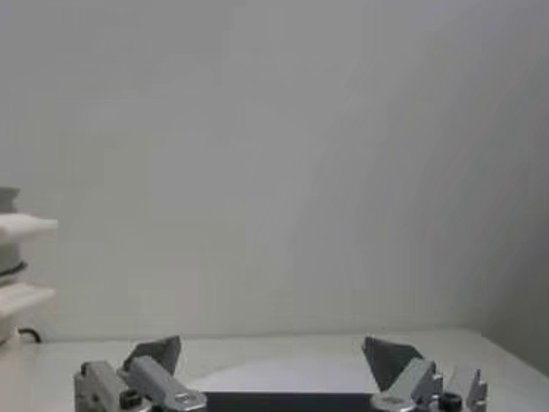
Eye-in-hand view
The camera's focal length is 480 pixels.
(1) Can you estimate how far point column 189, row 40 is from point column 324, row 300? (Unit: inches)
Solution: 16.6 inches.
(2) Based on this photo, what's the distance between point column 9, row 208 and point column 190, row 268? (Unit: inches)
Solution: 12.9 inches.
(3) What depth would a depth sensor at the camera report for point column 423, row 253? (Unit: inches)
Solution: 28.0 inches.
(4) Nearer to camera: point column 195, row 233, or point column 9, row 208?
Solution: Point column 9, row 208.
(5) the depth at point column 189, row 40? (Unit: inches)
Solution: 27.2 inches.
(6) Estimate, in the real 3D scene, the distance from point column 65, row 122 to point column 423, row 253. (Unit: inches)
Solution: 21.8 inches.
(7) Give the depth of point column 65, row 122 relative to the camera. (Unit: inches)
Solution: 27.1 inches.
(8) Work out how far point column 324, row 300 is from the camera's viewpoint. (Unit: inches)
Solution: 27.9 inches.
